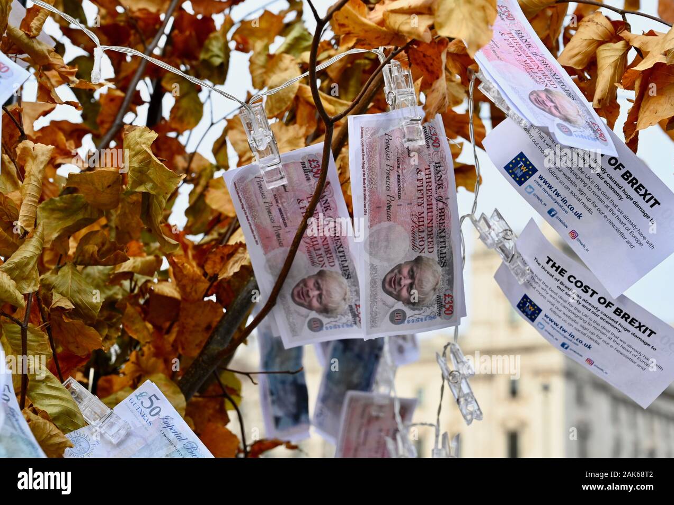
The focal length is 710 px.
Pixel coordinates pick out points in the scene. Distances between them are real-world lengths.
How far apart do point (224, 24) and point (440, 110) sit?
16.0 inches

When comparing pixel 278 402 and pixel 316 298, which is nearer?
pixel 316 298

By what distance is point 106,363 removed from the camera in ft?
2.48

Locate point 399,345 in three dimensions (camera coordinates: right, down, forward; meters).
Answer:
(0.10, 0.15, 1.17)

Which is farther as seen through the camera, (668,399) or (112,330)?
(668,399)

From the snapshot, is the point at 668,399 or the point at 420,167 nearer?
the point at 420,167

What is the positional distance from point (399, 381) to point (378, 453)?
16531 millimetres

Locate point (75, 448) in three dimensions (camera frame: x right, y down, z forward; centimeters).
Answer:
(-17, 13, 47)

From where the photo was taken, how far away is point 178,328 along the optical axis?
0.67m

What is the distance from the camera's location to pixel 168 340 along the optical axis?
69 cm

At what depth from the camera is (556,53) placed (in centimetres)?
72

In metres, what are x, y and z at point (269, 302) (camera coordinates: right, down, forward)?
(-0.06, 0.04, 0.58)

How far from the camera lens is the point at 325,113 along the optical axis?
486mm

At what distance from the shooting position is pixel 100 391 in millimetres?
685

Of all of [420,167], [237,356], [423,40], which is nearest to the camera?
[423,40]

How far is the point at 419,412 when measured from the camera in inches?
647

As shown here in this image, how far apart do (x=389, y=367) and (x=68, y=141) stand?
0.53 metres

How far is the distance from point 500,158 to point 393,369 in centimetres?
52

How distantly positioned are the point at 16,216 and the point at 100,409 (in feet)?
0.47

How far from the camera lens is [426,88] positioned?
0.56m

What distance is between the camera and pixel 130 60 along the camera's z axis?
79 centimetres

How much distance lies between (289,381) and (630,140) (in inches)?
25.2

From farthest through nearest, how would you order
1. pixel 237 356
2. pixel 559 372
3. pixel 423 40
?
pixel 559 372 → pixel 237 356 → pixel 423 40
